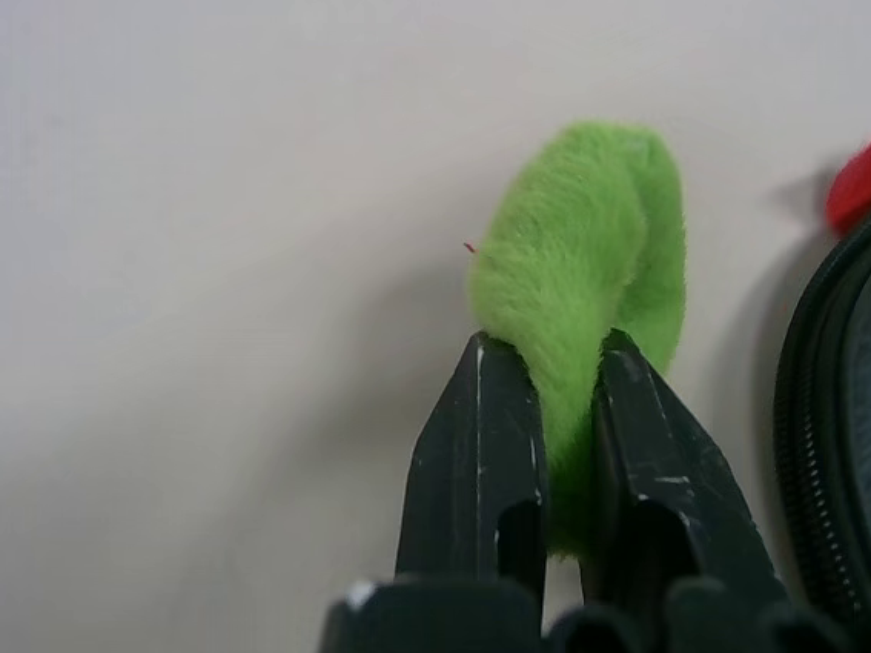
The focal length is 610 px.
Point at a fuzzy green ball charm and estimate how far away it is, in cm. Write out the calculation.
Location: (592, 257)
Endpoints: (577, 123), (577, 555)
Span in pixels = 555 − 123 = 432 px
True span ≈ 6.1 cm
Depth = focal length × true span / span in pixels = 610 × 6.1 / 432 = 8.6 cm
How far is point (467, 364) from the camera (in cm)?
7.7
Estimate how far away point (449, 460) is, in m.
0.07
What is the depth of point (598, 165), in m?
0.09
